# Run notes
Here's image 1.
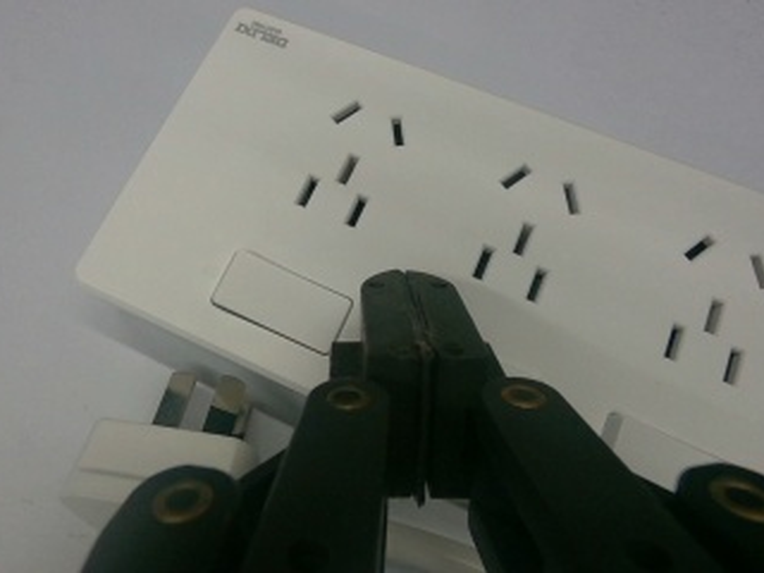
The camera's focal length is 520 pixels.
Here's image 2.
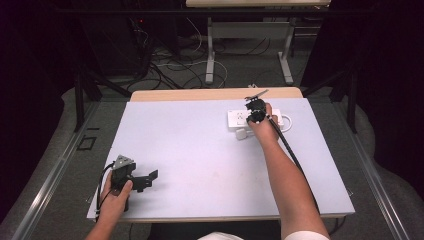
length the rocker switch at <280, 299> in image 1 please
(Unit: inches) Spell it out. one inch
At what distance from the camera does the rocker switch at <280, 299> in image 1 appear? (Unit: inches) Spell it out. five inches
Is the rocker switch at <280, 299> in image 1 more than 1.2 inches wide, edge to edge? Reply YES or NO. NO
